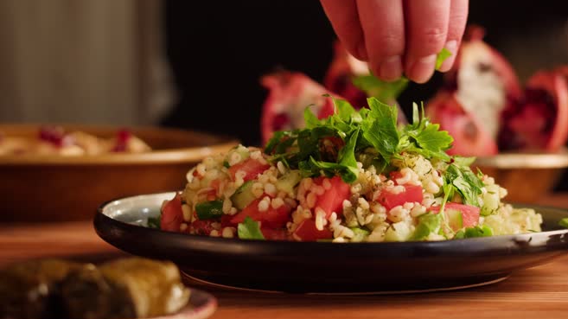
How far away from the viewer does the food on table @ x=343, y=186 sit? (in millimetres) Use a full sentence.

Relative to the camera, the food on table @ x=343, y=186 sits at a depth of 623 millimetres.

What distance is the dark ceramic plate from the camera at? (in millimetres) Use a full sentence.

In camera coordinates, the dark ceramic plate has a depth of 579 millimetres.

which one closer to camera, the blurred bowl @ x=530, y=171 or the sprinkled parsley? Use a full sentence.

Looking at the blurred bowl @ x=530, y=171 and the sprinkled parsley, what sits nearer the lens is the sprinkled parsley.

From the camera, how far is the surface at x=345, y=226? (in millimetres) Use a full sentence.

From the viewpoint of this photo, the surface at x=345, y=226 is 615 millimetres away.

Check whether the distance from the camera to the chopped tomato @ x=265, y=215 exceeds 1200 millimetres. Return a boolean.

False

